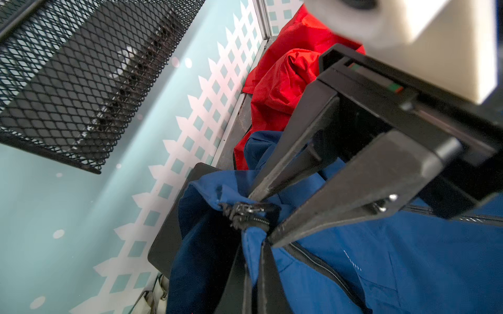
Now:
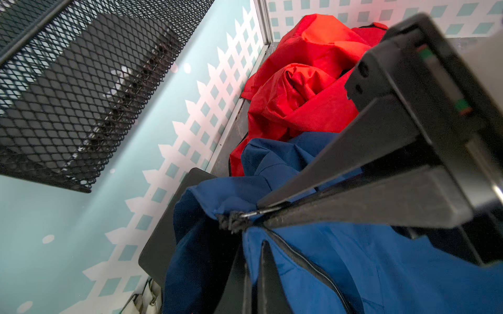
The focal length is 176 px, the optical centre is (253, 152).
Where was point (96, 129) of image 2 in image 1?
[104, 108]
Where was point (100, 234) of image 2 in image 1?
[109, 230]
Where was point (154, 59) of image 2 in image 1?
[158, 41]
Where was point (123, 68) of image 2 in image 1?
[129, 48]
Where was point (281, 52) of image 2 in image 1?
[281, 40]
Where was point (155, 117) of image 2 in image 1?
[159, 112]
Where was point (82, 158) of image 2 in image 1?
[91, 137]
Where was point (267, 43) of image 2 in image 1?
[266, 38]
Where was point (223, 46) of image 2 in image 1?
[223, 41]
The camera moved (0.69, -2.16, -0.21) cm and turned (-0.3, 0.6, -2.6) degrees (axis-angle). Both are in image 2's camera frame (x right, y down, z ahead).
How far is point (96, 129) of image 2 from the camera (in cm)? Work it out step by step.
Same point in image 1: (104, 108)
Lens distortion: small
With the camera's turn undone = (104, 108) rotated by (0.3, -0.6, 2.6) degrees = (103, 100)
Parallax in y = 100 − 129 = -29 px
Pixels from centre = 100 − 152 = -52 px
Depth = (focal length × move down − pixels from centre × move ahead) ÷ parallax = (176 × (-2.16) − (-52) × (-0.21)) ÷ (-29) = (-380.16 − 10.92) ÷ (-29) = -391.08 ÷ (-29) = 13.5 cm
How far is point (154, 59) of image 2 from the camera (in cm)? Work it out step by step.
Same point in image 1: (158, 41)
Lens distortion: small, but non-square pixels can throw off triangulation
Depth by eye ≈ 17.5 cm
